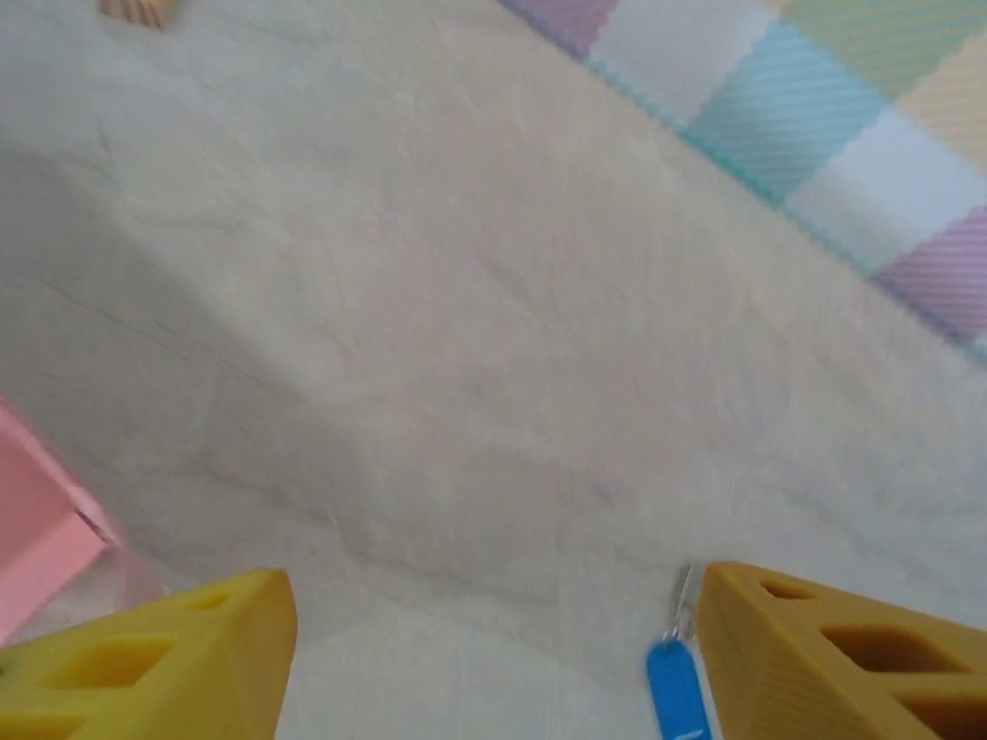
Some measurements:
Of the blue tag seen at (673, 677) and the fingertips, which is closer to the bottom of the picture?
The blue tag seen at (673, 677)
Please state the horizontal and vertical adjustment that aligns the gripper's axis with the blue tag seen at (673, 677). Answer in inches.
3 inches right / 6 inches down
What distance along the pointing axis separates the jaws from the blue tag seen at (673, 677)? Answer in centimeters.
Roughly 10 centimeters
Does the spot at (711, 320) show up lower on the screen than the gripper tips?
No
